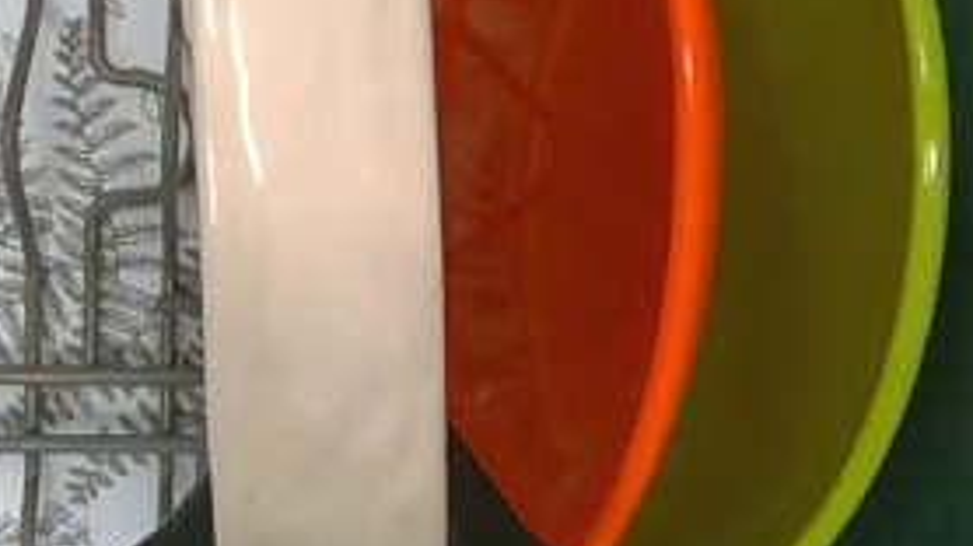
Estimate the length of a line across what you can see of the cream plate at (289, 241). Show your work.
Actual size: about 1.4 cm
Endpoints: (203, 246), (438, 233)
Size in the image = sqrt((438 - 203)^2 + (246 - 233)^2) = 235 px
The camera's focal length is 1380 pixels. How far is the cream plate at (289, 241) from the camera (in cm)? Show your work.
Distance = focal length * actual size / size in the image = 1380 * 1.4 / 235 = 8.2 cm
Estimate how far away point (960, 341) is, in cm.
19.2
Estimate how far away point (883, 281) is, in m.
0.169
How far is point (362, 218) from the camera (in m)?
0.083
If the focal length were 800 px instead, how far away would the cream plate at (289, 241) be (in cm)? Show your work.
Distance = focal length * actual size / size in the image = 800 * 1.4 / 235 = 4.8 cm
